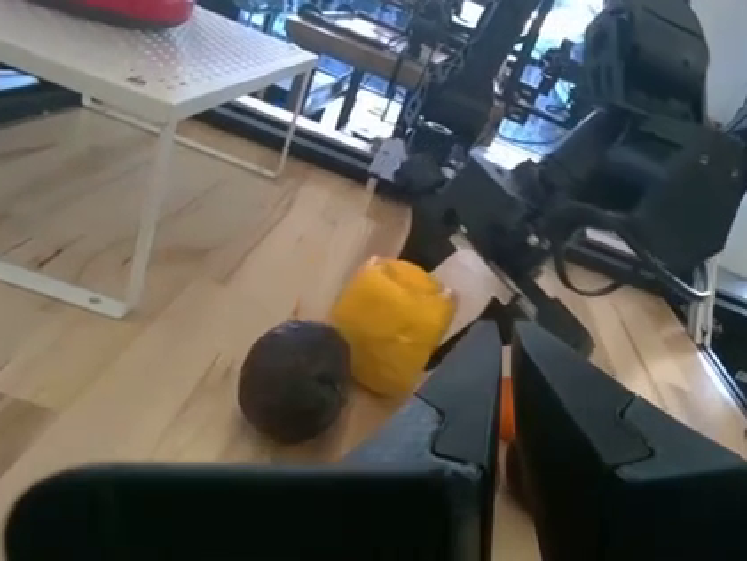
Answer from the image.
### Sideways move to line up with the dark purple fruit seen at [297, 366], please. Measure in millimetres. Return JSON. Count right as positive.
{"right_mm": -91}

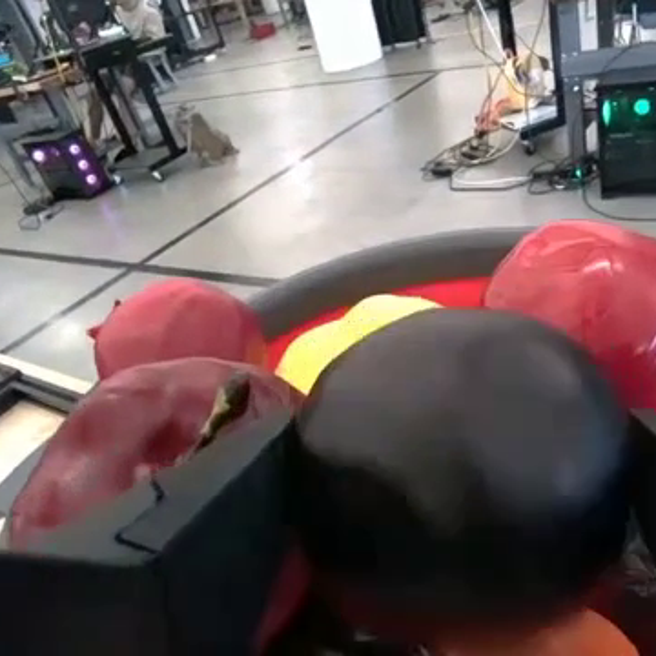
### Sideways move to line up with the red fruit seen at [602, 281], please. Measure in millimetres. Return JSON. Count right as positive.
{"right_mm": 35}

